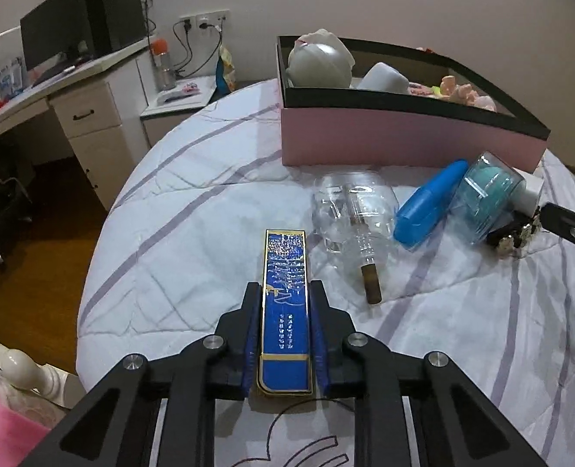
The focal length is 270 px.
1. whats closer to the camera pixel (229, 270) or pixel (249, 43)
Pixel (229, 270)
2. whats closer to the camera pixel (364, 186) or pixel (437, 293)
Pixel (437, 293)
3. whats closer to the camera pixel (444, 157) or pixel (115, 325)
Pixel (115, 325)
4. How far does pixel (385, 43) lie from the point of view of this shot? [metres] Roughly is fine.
0.30 meters
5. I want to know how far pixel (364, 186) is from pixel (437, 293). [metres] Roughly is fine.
0.08 meters
